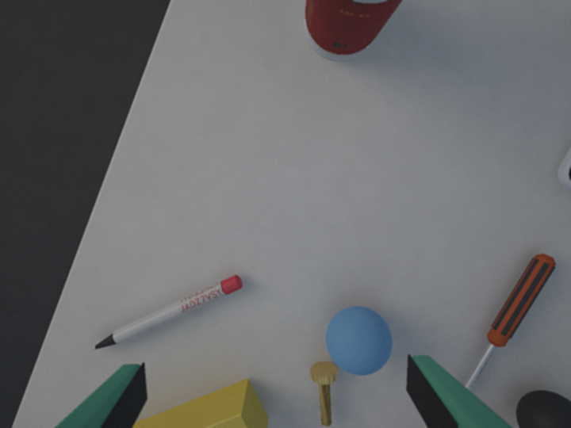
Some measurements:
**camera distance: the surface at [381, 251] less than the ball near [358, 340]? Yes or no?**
No

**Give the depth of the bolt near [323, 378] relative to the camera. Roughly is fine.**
23 centimeters

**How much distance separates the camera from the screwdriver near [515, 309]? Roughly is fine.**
23 centimeters

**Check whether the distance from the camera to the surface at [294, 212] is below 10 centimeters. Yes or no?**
No

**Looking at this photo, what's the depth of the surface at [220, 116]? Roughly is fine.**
22 centimeters

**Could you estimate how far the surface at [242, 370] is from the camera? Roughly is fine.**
25 centimeters

